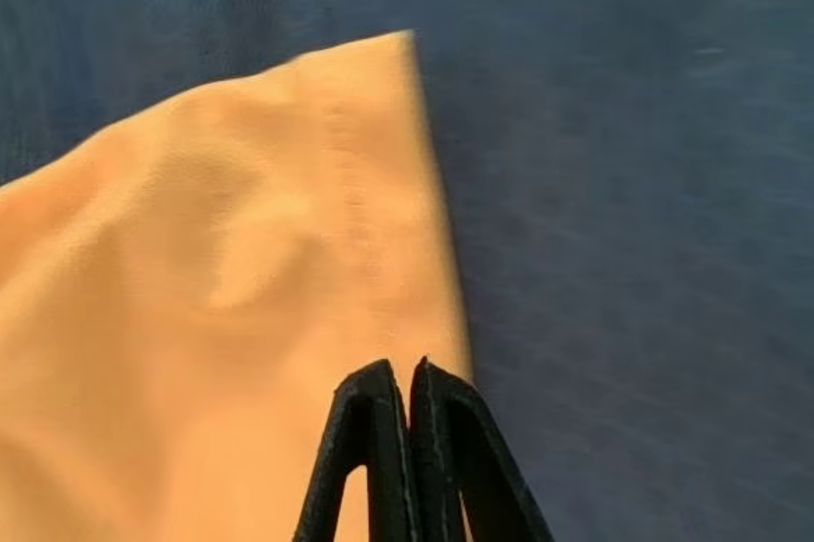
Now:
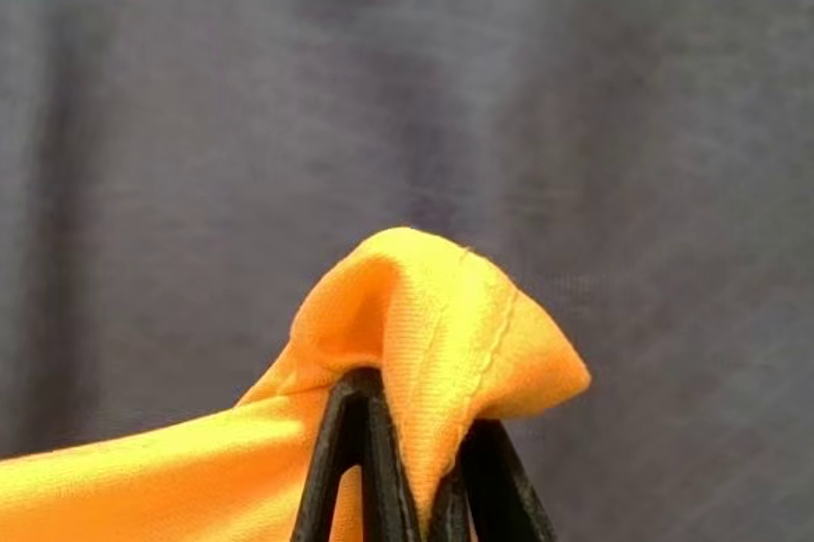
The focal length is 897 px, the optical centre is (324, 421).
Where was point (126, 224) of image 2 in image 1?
out of view
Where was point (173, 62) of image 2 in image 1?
out of view
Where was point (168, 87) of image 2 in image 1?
out of view
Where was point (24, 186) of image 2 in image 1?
out of view
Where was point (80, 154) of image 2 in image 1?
out of view
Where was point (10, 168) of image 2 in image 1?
out of view
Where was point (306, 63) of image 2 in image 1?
out of view
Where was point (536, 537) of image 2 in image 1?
on the gripper
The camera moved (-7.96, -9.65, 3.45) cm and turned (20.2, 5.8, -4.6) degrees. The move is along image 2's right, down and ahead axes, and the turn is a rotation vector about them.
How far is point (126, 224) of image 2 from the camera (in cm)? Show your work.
In image 1: out of view, so can't triangulate
Estimated depth ≈ 20.2 cm
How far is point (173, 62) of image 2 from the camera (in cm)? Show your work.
In image 1: out of view, so can't triangulate
Estimated depth ≈ 20.6 cm
